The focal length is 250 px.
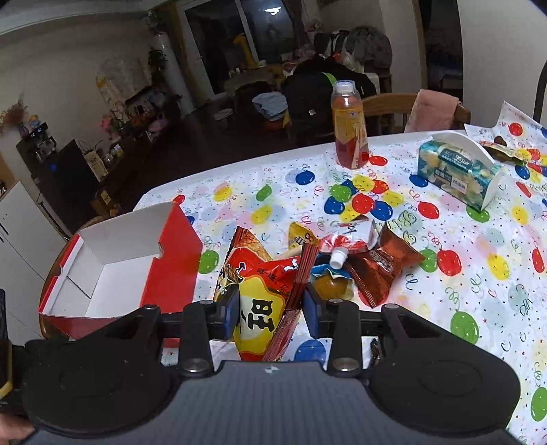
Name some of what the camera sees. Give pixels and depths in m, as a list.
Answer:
- brown packet (383, 264): 0.297 m
- red box (113, 270): 0.484 m
- bottle (349, 130): 0.457 m
- tissue pack (458, 171): 0.344 m
- white cap (338, 257): 0.293 m
- red bag (263, 294): 0.130 m

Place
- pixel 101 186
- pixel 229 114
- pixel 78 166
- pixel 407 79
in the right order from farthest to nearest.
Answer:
pixel 229 114 → pixel 101 186 → pixel 78 166 → pixel 407 79

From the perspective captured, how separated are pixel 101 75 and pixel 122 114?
659mm

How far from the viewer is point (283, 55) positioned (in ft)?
12.53

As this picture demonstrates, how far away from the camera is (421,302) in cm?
27.8

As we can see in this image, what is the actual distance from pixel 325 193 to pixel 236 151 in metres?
2.11

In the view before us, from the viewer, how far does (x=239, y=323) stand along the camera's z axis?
129 mm

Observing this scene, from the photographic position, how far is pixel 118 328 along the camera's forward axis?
71 millimetres

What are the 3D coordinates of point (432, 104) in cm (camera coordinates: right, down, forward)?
(56.0, -42.6, 67.6)

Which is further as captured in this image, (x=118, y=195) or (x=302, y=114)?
(x=118, y=195)

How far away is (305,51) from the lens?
3.48 meters

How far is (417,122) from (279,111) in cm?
185.8

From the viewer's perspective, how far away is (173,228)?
0.38 meters

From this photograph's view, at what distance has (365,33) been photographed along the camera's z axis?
148.8 cm

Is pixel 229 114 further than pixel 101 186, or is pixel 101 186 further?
pixel 229 114

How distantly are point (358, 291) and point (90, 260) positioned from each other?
1.767ft

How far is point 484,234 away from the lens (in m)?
0.31

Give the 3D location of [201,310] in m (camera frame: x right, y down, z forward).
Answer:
(-0.025, 0.030, 0.088)
